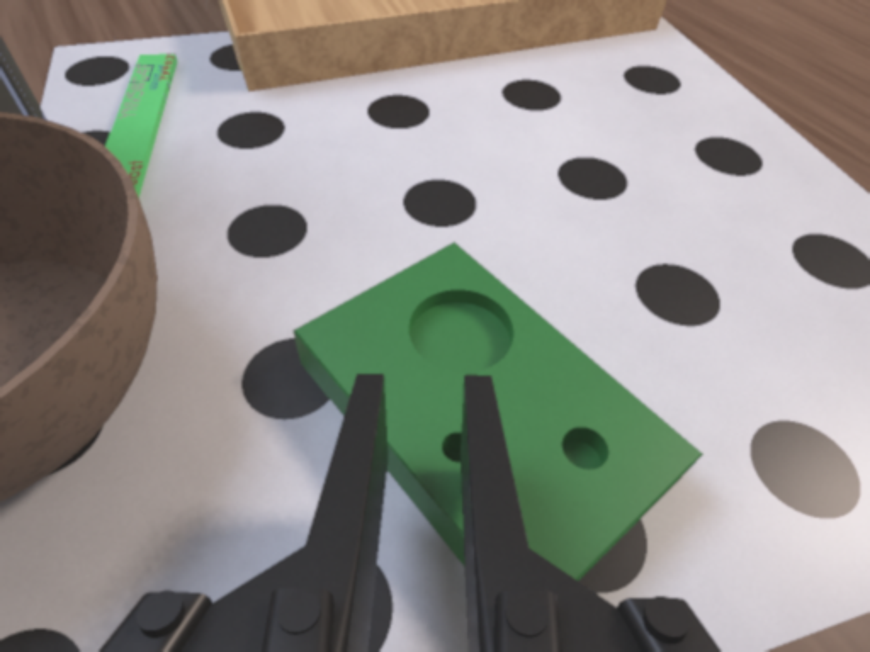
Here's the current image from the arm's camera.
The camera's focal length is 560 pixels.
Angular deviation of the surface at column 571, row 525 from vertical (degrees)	90
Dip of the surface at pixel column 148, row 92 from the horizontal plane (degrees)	0
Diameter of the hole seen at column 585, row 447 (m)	0.01
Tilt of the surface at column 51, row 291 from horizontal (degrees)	0
